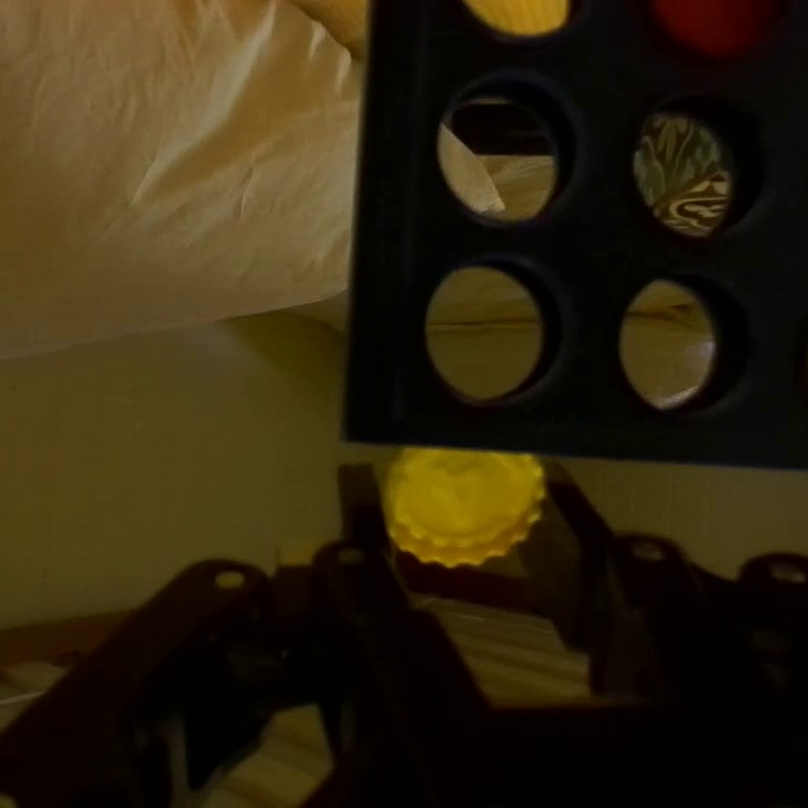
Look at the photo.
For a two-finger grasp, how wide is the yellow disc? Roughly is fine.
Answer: Around 0.02m
